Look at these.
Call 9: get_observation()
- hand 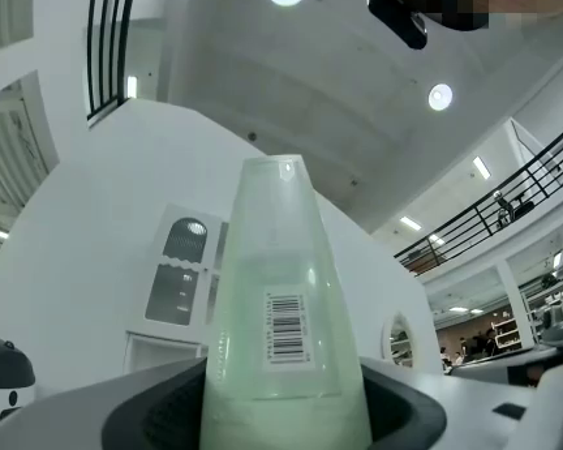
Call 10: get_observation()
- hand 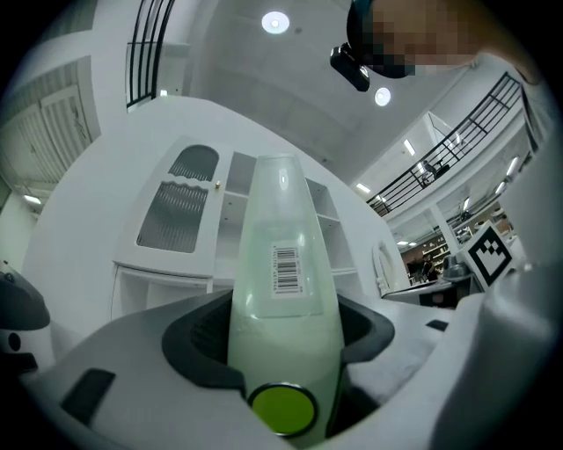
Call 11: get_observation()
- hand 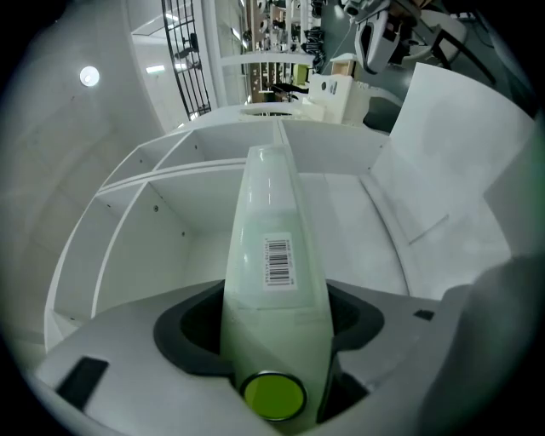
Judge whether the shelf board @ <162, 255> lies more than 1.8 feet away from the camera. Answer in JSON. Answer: {"answer": false}
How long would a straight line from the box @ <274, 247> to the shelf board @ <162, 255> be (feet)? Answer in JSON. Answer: {"answer_ft": 1}
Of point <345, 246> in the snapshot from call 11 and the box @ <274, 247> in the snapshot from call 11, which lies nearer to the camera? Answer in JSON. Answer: {"answer": "box @ <274, 247> in the snapshot from call 11"}
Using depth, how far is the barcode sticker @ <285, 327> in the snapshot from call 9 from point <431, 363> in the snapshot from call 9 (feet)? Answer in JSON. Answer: {"answer_ft": 8}
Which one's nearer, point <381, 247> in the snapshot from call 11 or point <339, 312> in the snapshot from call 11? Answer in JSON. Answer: {"answer": "point <339, 312> in the snapshot from call 11"}
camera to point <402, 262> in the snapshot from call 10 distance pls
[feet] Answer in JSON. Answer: {"answer_ft": 5}
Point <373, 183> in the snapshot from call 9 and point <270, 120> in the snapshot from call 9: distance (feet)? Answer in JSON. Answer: {"answer_ft": 10}
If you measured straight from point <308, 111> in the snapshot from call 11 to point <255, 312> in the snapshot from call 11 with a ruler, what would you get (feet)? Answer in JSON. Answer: {"answer_ft": 5}
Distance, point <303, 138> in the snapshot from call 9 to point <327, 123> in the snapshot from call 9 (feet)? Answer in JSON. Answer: {"answer_ft": 2}
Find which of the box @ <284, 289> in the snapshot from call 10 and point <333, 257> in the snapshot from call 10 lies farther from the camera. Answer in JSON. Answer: {"answer": "point <333, 257> in the snapshot from call 10"}
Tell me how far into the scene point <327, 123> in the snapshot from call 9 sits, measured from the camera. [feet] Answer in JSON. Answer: {"answer_ft": 14}
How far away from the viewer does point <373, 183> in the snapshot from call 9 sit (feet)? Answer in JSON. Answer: {"answer_ft": 17}
